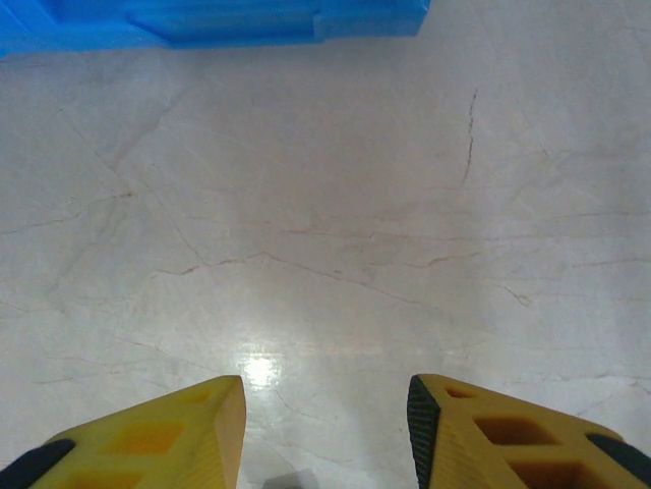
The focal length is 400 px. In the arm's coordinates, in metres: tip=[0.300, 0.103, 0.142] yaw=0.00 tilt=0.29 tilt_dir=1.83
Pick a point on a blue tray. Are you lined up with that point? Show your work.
Blue tray: pixel (33, 24)
Spot straight below the gripper: (344, 266)
Gap right in the picture ≈ -0.117 m
Gap up in the picture ≈ 0.109 m
Picture right, in the arm's axes = (cos(yaw), sin(yaw)) = (cos(0.00), sin(0.00)) = (1.000, 0.000)
Picture up, in the arm's axes = (-sin(yaw), cos(yaw)) = (0.000, 1.000)
Move = gap right × picture right + gap up × picture up = -0.117 × (1.000, 0.000) + 0.109 × (0.000, 1.000) = (-0.117, 0.109) m
New position = tip + move = (0.300, 0.103) + (-0.117, 0.109) = (0.183, 0.212) m
Length of the move = √((-0.117)² + 0.109²) = 0.160 m
Lined up (within 0.02 m)? 0.160 ≥ 0.02, so no
